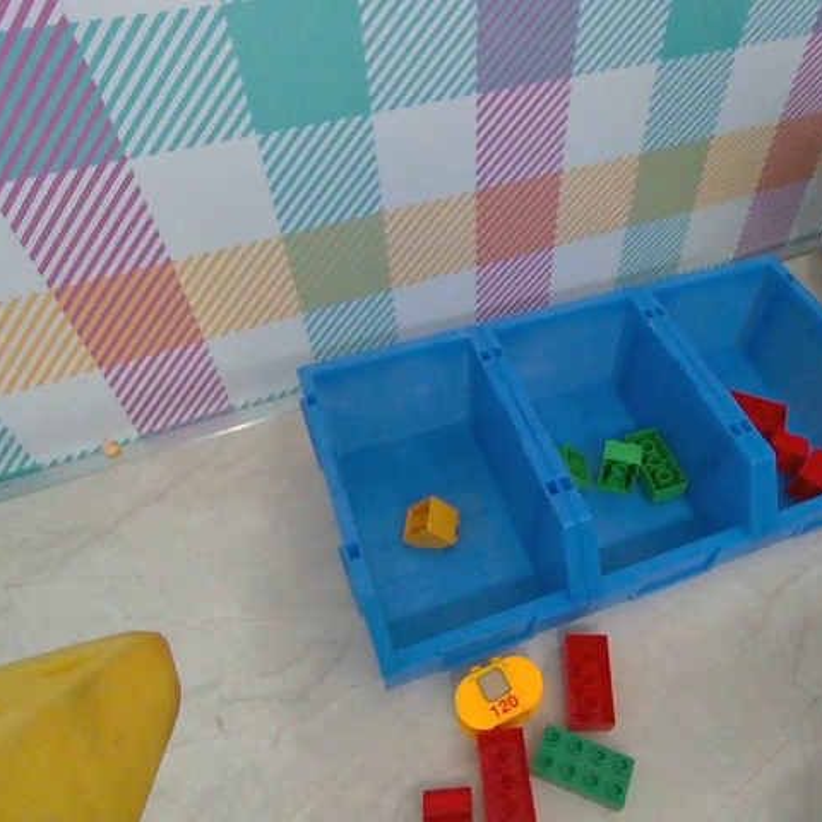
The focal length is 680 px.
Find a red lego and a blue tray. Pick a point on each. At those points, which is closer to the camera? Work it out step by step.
Red lego: at (589, 692), depth ≈ 47.6 cm
Blue tray: at (459, 418), depth ≈ 63.6 cm
Comparison: 47.6 < 63.6
Answer: red lego
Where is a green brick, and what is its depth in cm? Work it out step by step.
Position in the image: (581, 766)
Edge pixels: (540, 748), (629, 787)
Apparent size = √((629 − 540)² + (787 − 748)²) = 97 px
Real size ≈ 6.4 cm
Depth = focal length × real size / apparent size = 680 × 6.4 / 97 = 44.9 cm
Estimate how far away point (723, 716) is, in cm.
48.9
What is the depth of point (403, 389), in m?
0.581
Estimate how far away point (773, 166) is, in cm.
75.8
